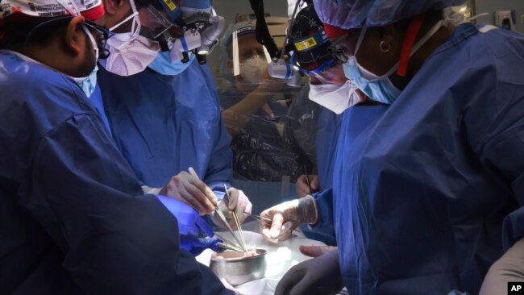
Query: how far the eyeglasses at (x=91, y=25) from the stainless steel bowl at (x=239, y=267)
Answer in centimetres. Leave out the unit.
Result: 68.8
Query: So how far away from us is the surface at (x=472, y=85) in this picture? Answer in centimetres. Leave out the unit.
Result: 131.9
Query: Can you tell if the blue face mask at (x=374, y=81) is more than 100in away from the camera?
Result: no
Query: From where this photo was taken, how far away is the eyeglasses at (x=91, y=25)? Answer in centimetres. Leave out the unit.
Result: 137.4
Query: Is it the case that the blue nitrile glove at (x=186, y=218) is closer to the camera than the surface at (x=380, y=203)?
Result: no
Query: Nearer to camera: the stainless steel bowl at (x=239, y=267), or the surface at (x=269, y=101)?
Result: stainless steel bowl at (x=239, y=267)
